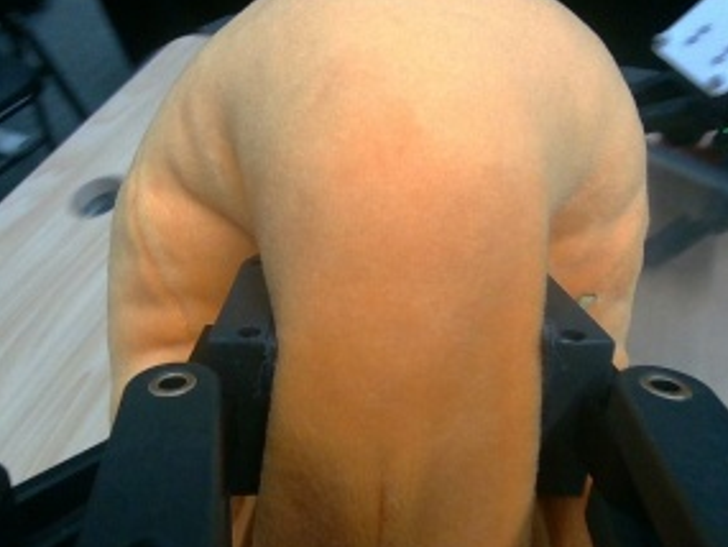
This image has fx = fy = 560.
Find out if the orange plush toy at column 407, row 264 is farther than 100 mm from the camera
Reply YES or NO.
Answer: NO
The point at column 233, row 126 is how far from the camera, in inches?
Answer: 3.5 in or so.
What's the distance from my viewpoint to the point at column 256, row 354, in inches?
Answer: That's 3.0 in.
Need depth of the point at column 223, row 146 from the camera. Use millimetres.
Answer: The point at column 223, row 146 sits about 91 mm away.
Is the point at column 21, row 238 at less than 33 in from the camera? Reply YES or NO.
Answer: YES
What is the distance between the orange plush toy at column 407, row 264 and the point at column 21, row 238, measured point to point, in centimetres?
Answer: Just about 46.2 cm.
